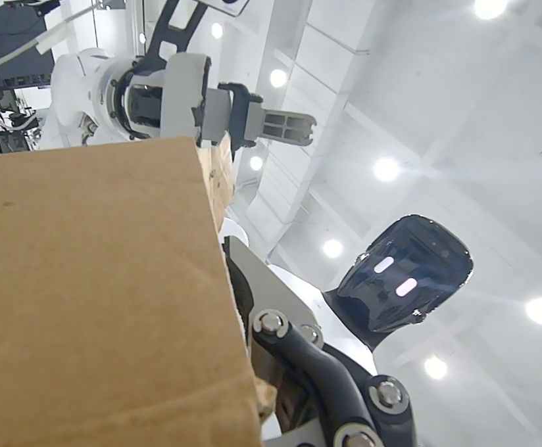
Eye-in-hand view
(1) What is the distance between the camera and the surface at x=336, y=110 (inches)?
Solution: Roughly 232.6 inches.
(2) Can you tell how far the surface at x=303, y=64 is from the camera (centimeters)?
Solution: I'd say 592.7 centimeters.
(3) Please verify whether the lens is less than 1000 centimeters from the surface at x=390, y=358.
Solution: yes
